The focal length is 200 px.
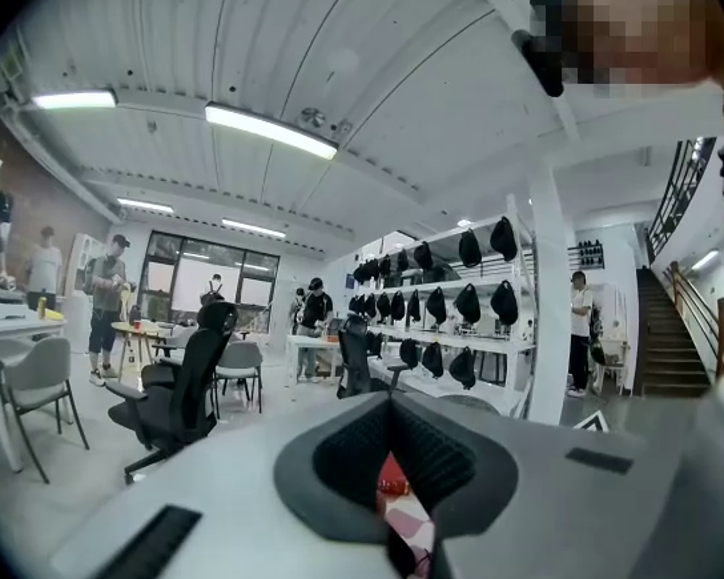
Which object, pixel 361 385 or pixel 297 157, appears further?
pixel 297 157

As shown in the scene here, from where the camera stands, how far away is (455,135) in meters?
1.546

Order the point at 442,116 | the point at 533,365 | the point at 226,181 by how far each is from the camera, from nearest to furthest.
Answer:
the point at 533,365 < the point at 442,116 < the point at 226,181

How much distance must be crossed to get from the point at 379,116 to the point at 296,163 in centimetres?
124.6

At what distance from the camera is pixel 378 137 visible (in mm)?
1773

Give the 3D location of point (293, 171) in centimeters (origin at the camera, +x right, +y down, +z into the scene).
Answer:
(-93.8, -157.6, 244.0)

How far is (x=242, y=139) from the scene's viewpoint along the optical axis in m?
1.848

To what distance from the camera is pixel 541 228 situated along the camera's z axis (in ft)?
3.979

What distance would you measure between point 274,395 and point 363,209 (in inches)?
121.83

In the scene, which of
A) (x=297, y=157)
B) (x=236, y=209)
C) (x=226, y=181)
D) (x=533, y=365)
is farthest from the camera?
(x=236, y=209)

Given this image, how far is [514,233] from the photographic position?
1008 mm

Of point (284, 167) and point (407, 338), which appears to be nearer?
point (407, 338)

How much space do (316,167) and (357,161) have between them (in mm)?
601

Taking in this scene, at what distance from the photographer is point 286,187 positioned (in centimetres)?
280.4

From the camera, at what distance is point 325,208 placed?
335.6 cm

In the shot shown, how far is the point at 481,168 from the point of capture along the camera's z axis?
1789 mm

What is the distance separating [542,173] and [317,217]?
349.9cm

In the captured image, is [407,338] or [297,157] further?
[297,157]

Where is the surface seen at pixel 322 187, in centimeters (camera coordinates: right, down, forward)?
(-59.2, -149.4, 276.5)

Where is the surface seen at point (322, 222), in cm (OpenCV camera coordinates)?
(-79.9, -133.6, 393.9)

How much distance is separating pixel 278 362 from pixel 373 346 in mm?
2783

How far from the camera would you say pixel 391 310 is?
1830 mm

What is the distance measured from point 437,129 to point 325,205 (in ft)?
7.165
